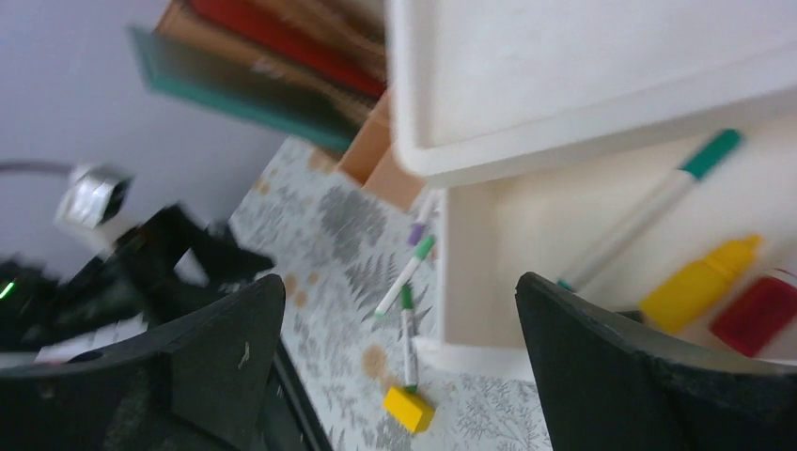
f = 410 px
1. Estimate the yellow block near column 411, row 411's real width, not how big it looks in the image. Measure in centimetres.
around 3.2 cm
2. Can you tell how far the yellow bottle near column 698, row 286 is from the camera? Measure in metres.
around 0.193 m
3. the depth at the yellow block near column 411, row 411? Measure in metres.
around 0.430 m
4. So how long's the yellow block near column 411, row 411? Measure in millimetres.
around 55 mm
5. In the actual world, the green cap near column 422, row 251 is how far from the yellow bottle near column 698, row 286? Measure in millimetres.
around 339 mm
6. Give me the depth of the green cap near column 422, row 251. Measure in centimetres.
around 51.1 cm
